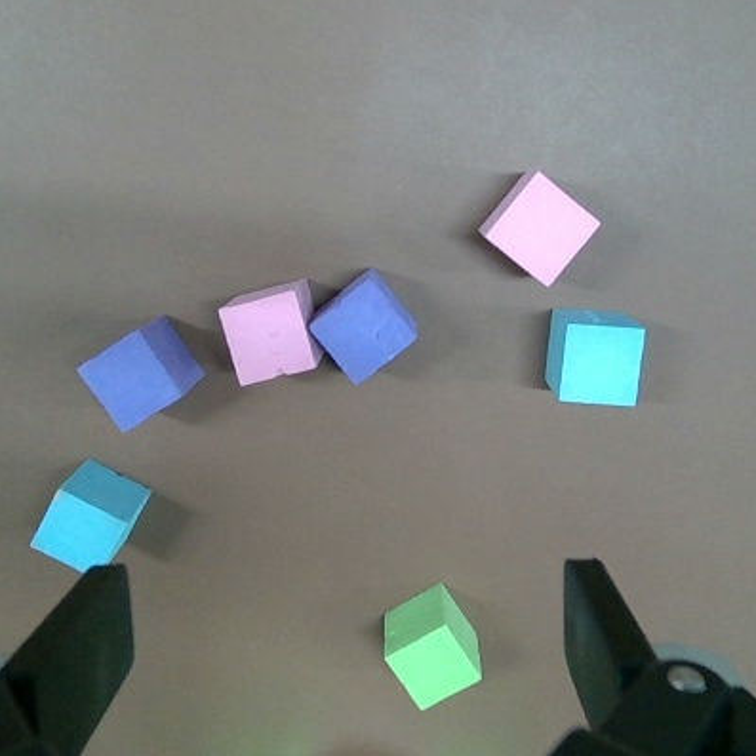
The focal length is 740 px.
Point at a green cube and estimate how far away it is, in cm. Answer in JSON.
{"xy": [431, 648], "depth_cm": 60.0}
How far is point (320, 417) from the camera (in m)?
0.624
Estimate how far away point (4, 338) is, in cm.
61.7
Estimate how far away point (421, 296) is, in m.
0.602
